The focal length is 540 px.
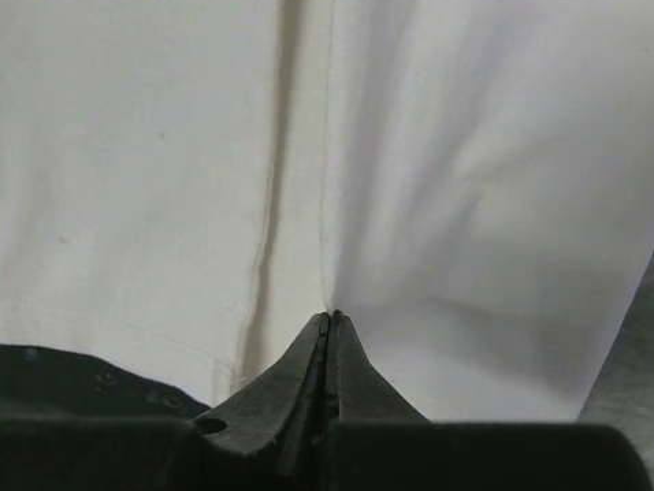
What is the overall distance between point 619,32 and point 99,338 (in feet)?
0.70

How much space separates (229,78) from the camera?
17.0 centimetres

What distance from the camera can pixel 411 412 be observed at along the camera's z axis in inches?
3.25

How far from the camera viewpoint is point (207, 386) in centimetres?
21.7

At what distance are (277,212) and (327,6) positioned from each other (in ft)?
0.22

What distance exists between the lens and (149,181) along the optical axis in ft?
0.63

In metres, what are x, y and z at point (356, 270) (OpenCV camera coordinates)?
(0.010, 0.008, 0.176)

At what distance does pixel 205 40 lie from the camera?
168 millimetres

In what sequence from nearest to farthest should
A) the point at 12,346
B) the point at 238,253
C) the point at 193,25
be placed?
the point at 193,25
the point at 238,253
the point at 12,346

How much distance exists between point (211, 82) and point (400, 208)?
0.234ft

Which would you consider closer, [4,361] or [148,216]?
[148,216]

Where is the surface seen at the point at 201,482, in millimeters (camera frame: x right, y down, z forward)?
(-9, 17, 38)

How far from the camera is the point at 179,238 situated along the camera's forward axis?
0.20 meters

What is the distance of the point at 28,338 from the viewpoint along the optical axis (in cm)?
23.2

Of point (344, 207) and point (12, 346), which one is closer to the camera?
point (344, 207)

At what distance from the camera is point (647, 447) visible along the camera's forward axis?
181 mm

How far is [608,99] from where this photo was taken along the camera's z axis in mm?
144

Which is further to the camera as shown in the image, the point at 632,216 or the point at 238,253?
the point at 238,253

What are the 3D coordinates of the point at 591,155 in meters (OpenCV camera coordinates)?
(0.075, -0.026, 0.150)

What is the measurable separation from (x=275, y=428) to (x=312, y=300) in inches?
4.61

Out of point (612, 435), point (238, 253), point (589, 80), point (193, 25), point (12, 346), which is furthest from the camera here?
point (12, 346)

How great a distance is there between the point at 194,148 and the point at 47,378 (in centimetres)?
13.8

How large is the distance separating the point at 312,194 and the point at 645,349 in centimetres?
12.0
